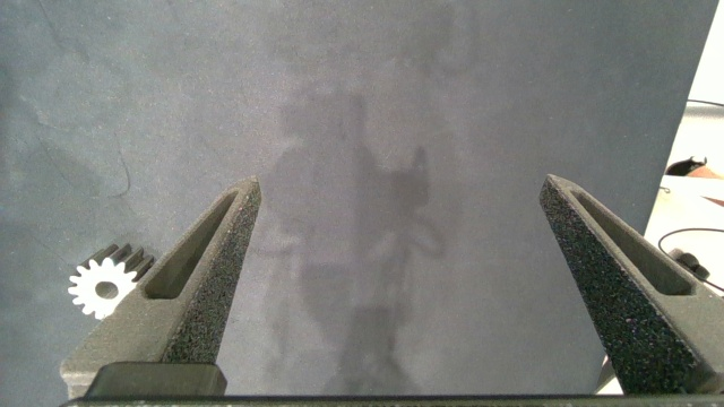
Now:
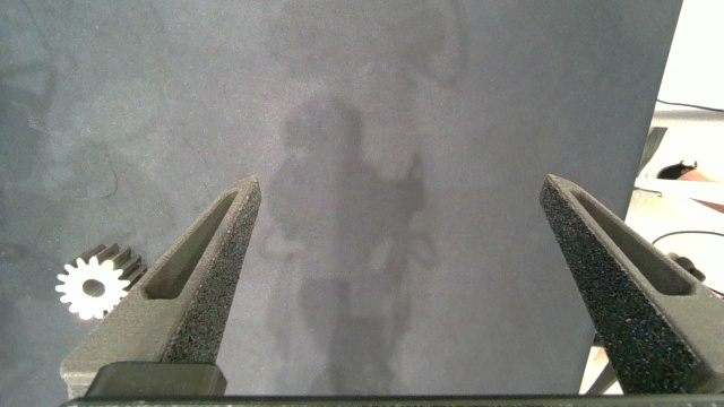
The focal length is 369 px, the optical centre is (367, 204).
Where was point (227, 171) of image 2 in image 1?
[244, 169]
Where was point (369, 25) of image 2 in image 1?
[393, 18]
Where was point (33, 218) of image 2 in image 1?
[43, 217]
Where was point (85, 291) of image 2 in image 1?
[98, 293]
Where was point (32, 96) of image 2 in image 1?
[41, 90]
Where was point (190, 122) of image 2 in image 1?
[206, 119]
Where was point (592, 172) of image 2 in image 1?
[617, 174]
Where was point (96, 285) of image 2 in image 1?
[109, 287]
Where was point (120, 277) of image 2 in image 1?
[134, 279]
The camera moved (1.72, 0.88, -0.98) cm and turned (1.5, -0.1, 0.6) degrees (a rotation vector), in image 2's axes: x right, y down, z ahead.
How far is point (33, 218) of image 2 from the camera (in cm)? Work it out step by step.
In image 1: (43, 217)
Lens distortion: small
Without the rotation = (43, 217) rotated by (-1.5, 0.1, -0.6) degrees = (44, 230)
Disparity in y = 230 - 218 = 12 px
Pixels from centre = 230 - 204 = 26 px
Depth = (focal length * move down - pixels from centre * move ahead) / disparity = (369 * 0.88 - 26 * (-0.98)) / 12 = (324.72 - (-25.48)) / 12 = 350.2 / 12 = 29.2 cm
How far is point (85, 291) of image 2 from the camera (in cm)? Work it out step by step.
In image 1: (98, 293)
Lens distortion: small
Without the rotation = (98, 293) rotated by (-1.5, 0.1, -0.6) degrees = (98, 306)
Disparity in y = 306 - 291 = 15 px
Pixels from centre = 306 - 204 = 102 px
Depth = (focal length * move down - pixels from centre * move ahead) / disparity = (369 * 0.88 - 102 * (-0.98)) / 15 = (324.72 - (-99.96)) / 15 = 424.68 / 15 = 28.3 cm
